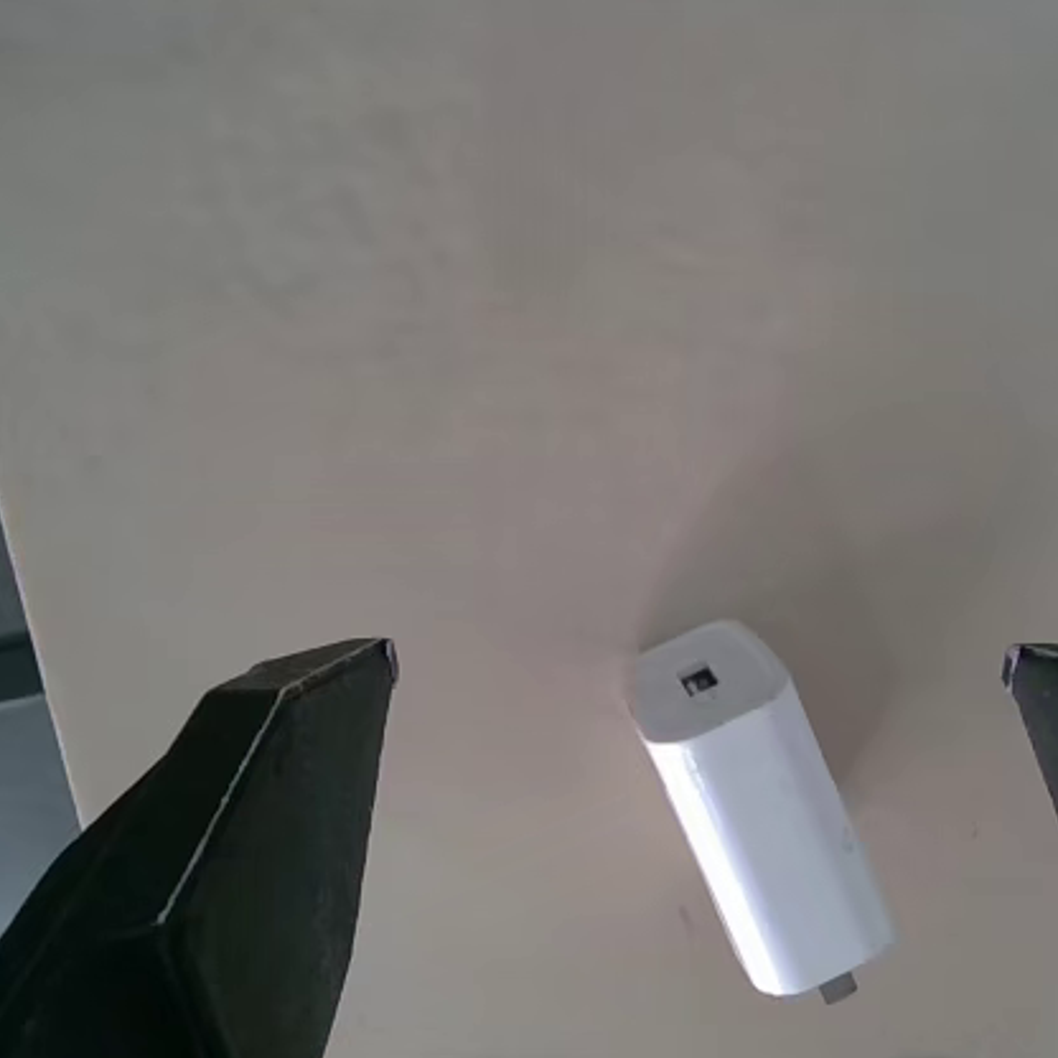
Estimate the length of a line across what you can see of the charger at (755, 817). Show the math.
Real span ~ 2.5 cm
Opposite edges: (691, 846), (835, 783)
Apparent span = sqrt((835 - 691)**2 + (846 - 783)**2) = 157 px
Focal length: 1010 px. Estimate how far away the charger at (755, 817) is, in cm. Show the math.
Depth = focal length * real span / apparent span = 1010 * 2.5 / 157 = 16.1 cm
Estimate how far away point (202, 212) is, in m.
0.147
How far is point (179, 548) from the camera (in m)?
0.156
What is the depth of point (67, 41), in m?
0.139
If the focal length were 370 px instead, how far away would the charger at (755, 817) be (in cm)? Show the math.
Depth = focal length * real span / apparent span = 370 * 2.5 / 157 = 5.9 cm
